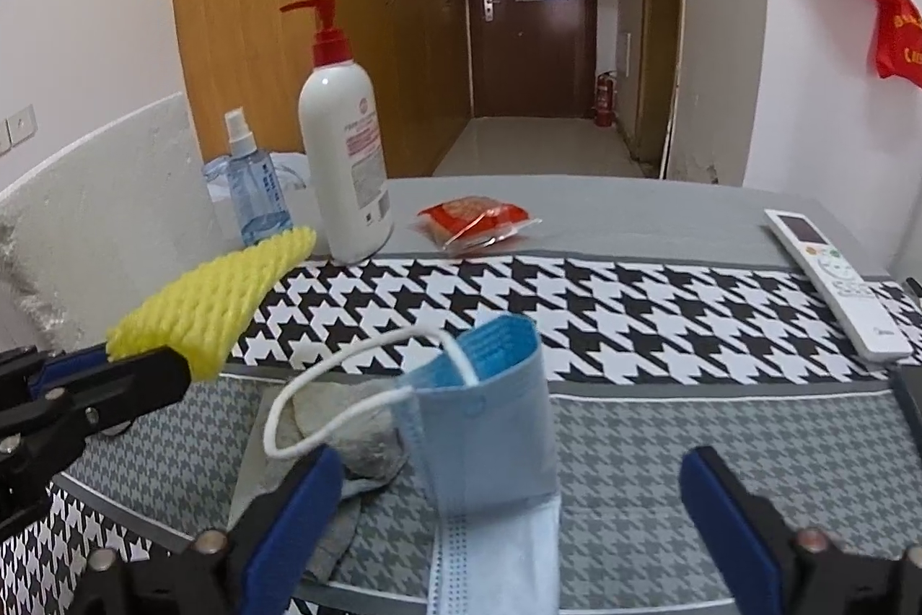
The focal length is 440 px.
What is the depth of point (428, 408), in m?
0.10
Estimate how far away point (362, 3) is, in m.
1.26
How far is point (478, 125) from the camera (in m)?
3.30
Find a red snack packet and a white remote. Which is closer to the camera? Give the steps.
Red snack packet: at (471, 222), depth: about 31.0 cm
White remote: at (860, 310), depth: about 23.0 cm
Comparison: 23.0 < 31.0
Closer to the camera: white remote
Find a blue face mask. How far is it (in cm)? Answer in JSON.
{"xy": [471, 414], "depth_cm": 10.4}
